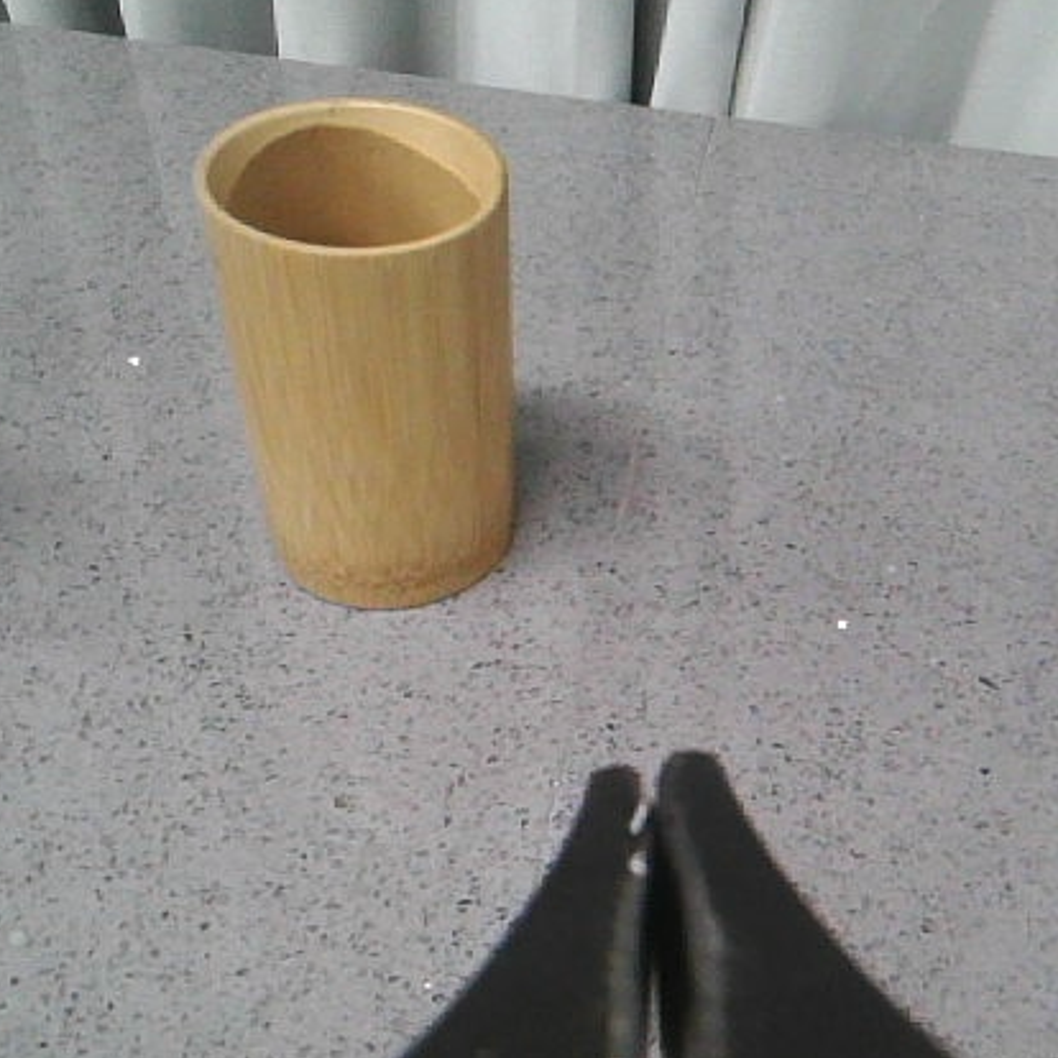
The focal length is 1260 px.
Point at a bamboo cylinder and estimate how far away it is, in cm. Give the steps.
Position in the image: (356, 210)
Opposite edges: (334, 101), (439, 596)
Size in pixels = sqrt((439 - 334)**2 + (596 - 101)**2) = 506 px
Real size ~ 14.6 cm
Distance from the camera = focal length * real size / size in pixels = 1260 * 14.6 / 506 = 36.4 cm
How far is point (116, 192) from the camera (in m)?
0.55
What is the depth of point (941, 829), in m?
0.34
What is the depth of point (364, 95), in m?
0.63
